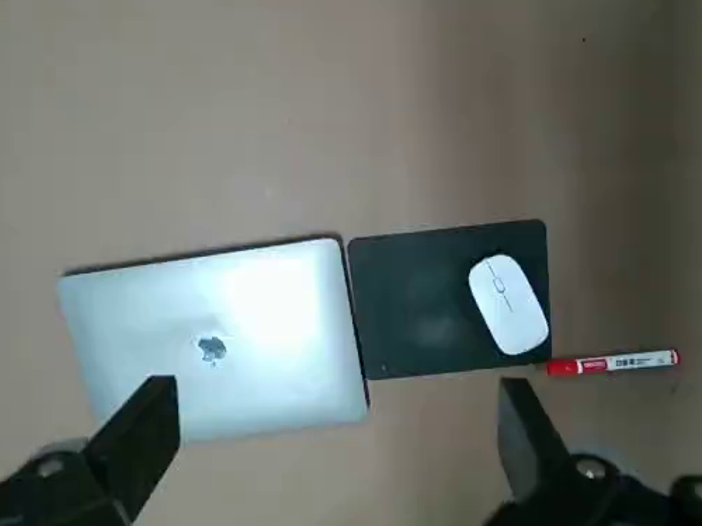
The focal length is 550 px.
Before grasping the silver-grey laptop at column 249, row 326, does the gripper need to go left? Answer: yes
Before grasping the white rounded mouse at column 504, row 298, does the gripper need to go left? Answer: no
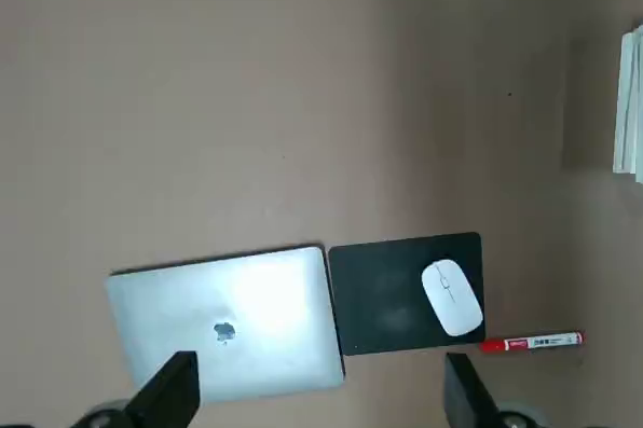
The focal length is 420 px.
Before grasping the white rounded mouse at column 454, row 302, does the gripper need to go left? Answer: no
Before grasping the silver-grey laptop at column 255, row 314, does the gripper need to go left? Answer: yes
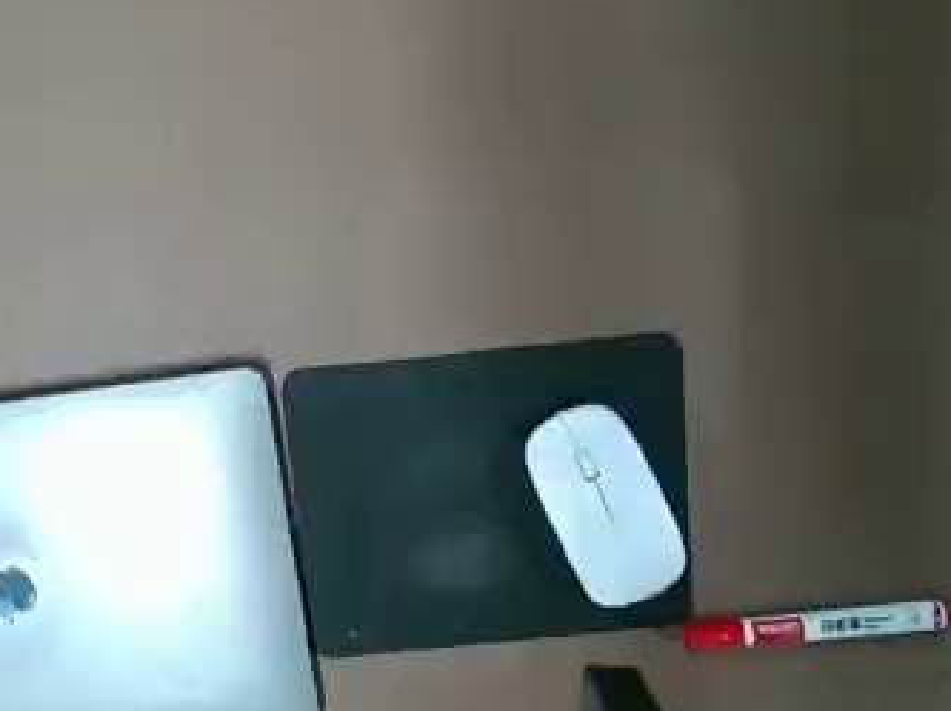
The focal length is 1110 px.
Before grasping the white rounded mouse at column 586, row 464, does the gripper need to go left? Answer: no
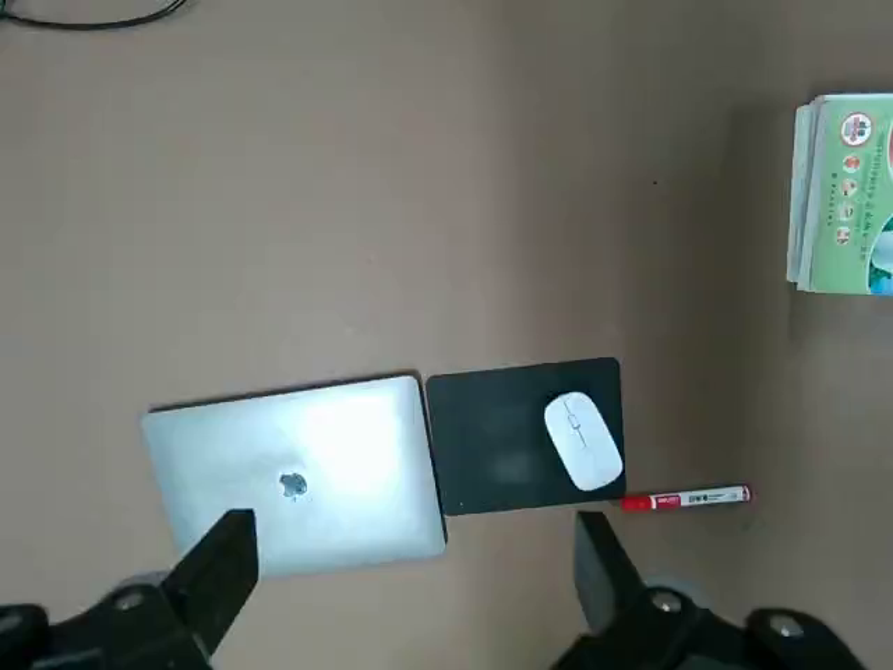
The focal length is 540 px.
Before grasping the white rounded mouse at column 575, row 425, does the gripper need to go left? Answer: no
